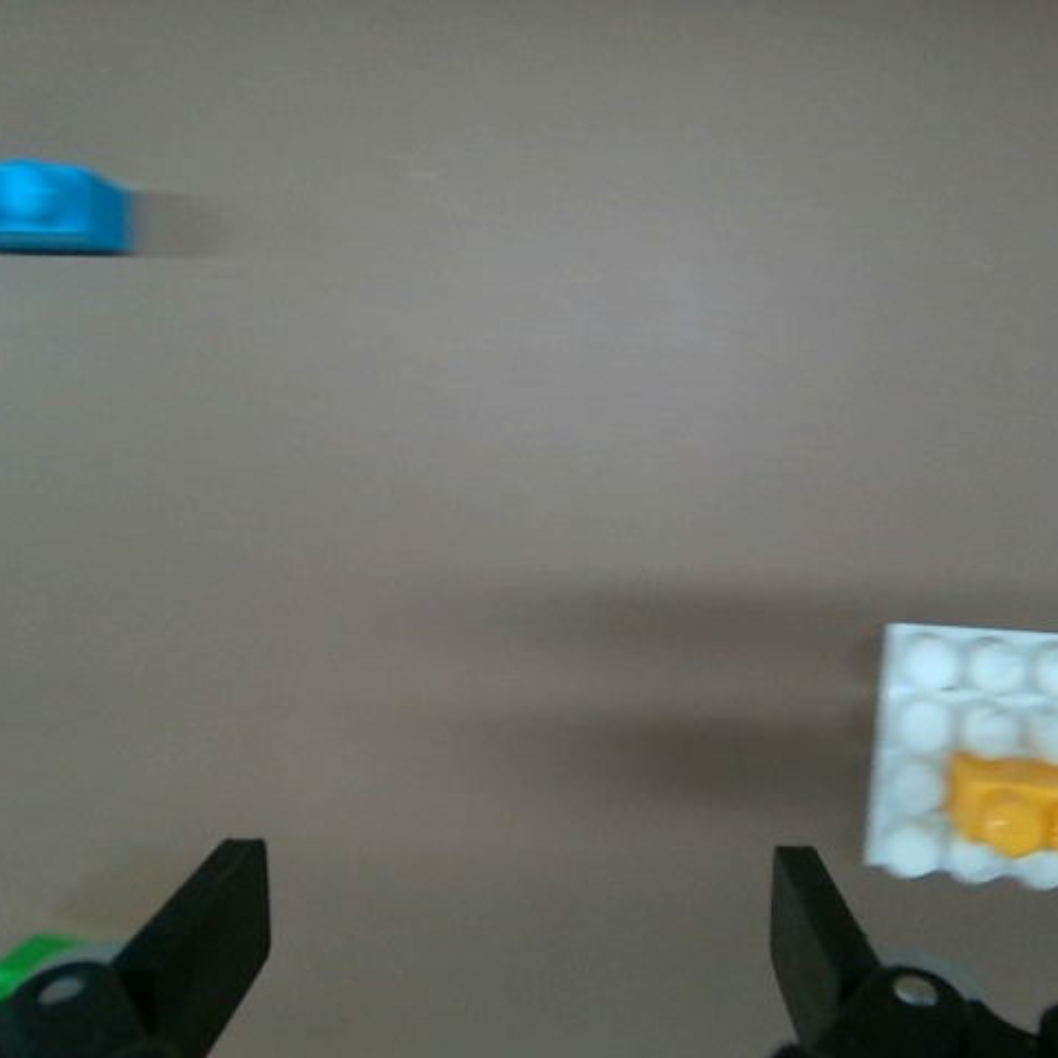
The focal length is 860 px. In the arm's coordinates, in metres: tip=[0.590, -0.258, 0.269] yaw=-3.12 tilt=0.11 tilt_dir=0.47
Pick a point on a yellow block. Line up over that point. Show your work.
Yellow block: at (1023, 805)
Spot straight below the gripper: (613, 586)
Error right in the picture ≈ 0.183 m
Error up in the picture ≈ -0.088 m
Picture right, in the arm's axes = (cos(yaw), sin(yaw)) = (cos(-3.12), sin(-3.12)) = (-1.000, -0.022)
Picture up, in the arm's axes = (-sin(yaw), cos(yaw)) = (0.022, -1.000)
Move = error right · picture right + error up · picture up = 0.183 · (-1.000, -0.022) + (-0.088) · (0.022, -1.000) = (-0.185, 0.084) m
Target = tip + move = (0.590, -0.258) + (-0.185, 0.084) = (0.405, -0.174) m
Length of the move = √((-0.185)² + 0.084²) = 0.203 m
Lined up to begin with (within 0.02 m)? 0.203 ≥ 0.02, so no
